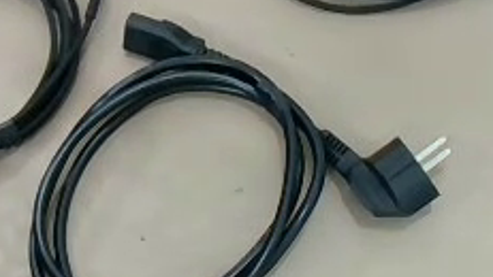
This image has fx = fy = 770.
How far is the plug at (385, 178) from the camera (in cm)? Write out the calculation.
Real size ≈ 3.6 cm
Edge pixels: (383, 216), (387, 144)
Size in the image = √((387 - 383)² + (216 - 144)²) = 72 px
Distance from the camera = focal length × real size / size in the image = 770 × 3.6 / 72 = 38.5 cm
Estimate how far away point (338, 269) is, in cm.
38.6
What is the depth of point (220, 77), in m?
0.409
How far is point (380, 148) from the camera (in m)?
0.377
